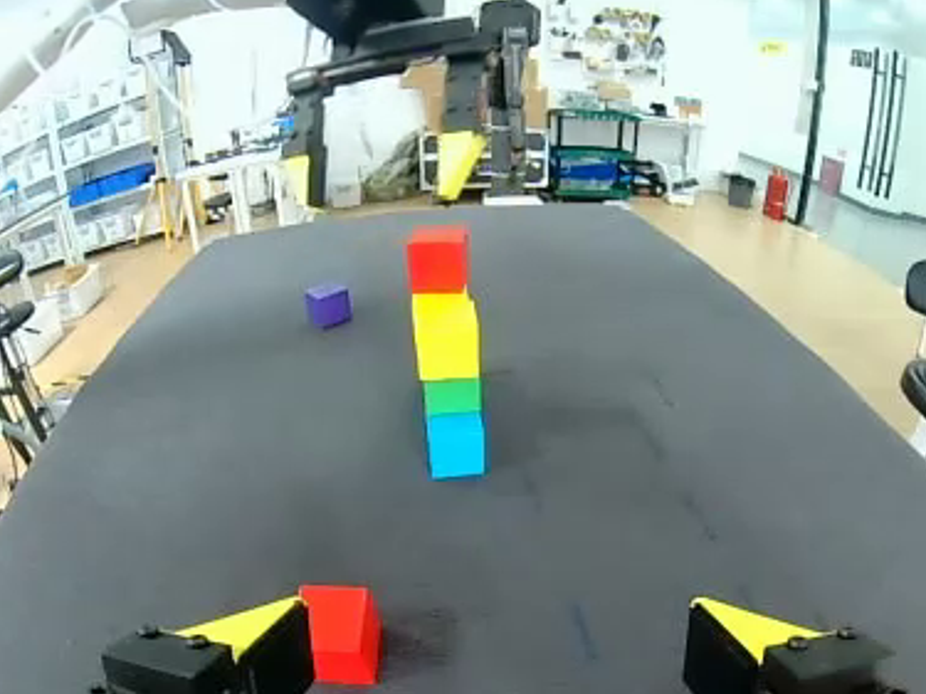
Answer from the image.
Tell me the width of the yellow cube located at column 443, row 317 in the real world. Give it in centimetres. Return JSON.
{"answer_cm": 3.0}
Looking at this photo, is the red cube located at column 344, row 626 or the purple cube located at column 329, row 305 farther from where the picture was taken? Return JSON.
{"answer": "purple cube"}
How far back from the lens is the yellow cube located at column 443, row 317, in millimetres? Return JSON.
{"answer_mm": 256}
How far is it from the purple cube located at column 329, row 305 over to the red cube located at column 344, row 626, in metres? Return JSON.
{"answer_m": 0.321}
